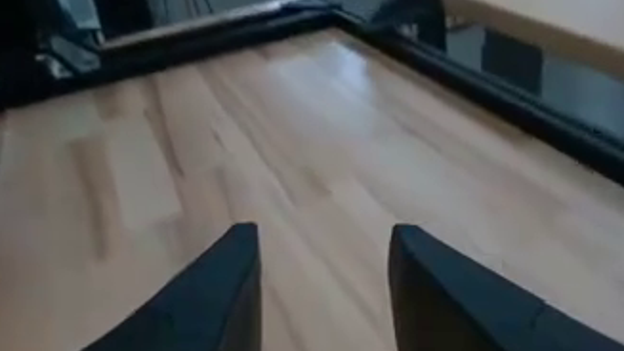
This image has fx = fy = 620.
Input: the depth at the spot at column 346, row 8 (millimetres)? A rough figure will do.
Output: 737
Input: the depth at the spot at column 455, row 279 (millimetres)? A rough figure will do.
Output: 85
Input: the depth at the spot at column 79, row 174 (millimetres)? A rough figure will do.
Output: 483
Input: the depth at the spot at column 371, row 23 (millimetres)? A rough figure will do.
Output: 659
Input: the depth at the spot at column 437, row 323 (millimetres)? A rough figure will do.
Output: 85
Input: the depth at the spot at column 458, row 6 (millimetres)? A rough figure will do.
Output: 682
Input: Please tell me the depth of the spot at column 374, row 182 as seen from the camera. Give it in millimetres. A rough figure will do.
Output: 425
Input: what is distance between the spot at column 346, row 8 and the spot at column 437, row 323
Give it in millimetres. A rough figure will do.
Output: 688
